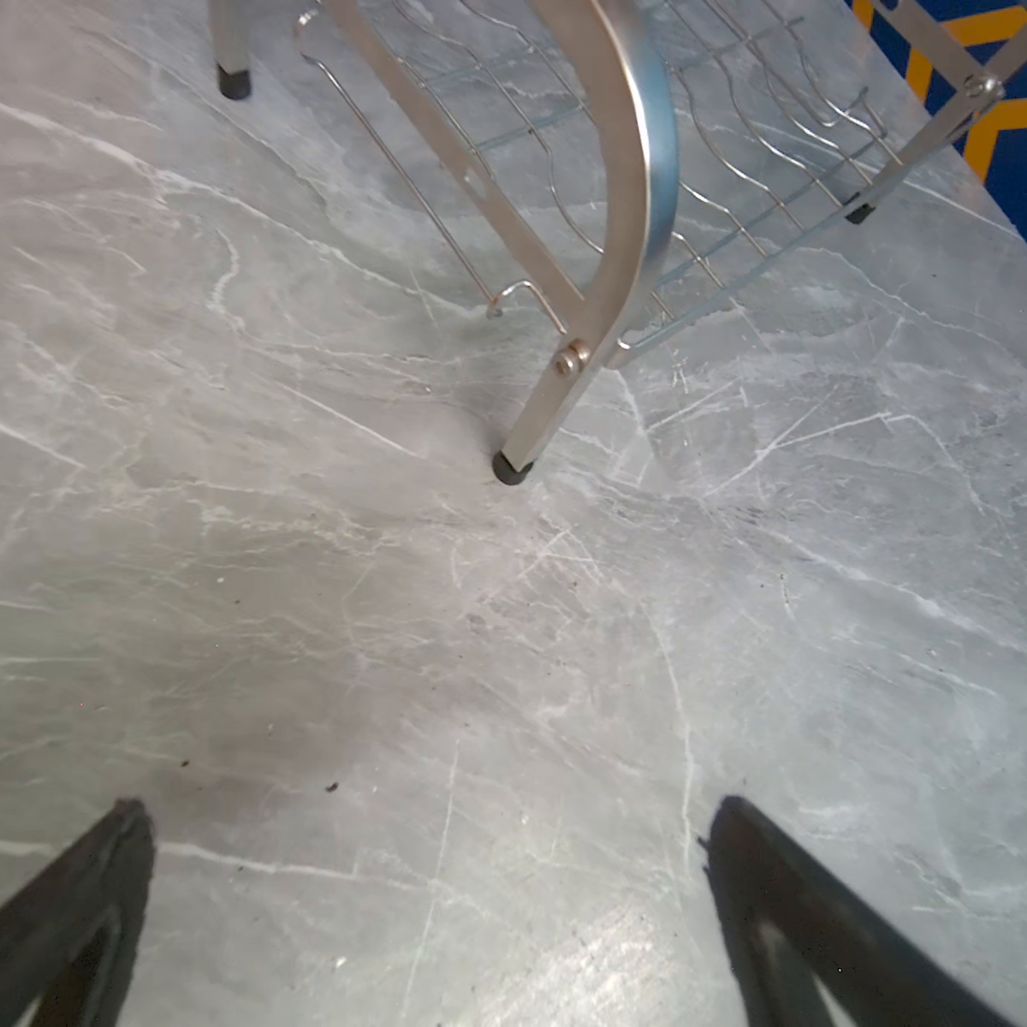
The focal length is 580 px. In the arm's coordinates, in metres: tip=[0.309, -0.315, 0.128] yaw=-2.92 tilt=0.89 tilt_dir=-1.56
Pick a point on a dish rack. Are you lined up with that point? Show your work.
Dish rack: pixel (743, 147)
Where the gripper would land if it went straight down: (355, 795)
Offset right in the picture ≈ 0.230 m
Offset up in the picture ≈ 0.351 m
Picture right, in the arm's axes = (cos(yaw), sin(yaw)) = (cos(-2.92), sin(-2.92)) = (-0.976, -0.220)
Picture up, in the arm's axes = (-sin(yaw), cos(yaw)) = (0.220, -0.976)
Move = offset right × picture right + offset up × picture up = 0.230 × (-0.976, -0.220) + 0.351 × (0.220, -0.976) = (-0.147, -0.393) m
New position = tip + move = (0.309, -0.315) + (-0.147, -0.393) = (0.162, -0.708) m
Length of the move = √((-0.147)² + (-0.393)²) = 0.420 m
Lined up (within 0.02 m)? 0.420 ≥ 0.02, so no
